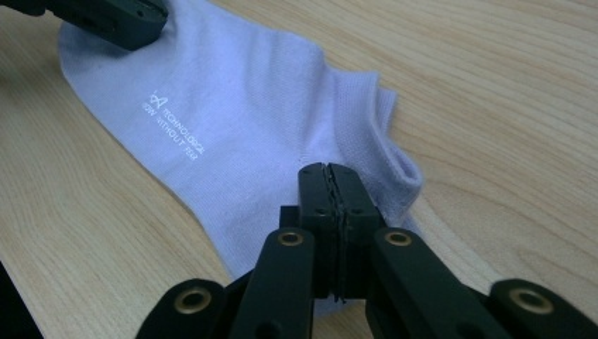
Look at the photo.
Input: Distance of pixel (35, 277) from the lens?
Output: 4.6 inches
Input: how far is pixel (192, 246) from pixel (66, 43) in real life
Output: 5.2 inches
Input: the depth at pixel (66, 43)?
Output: 6.3 inches
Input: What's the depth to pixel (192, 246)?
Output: 4.5 inches
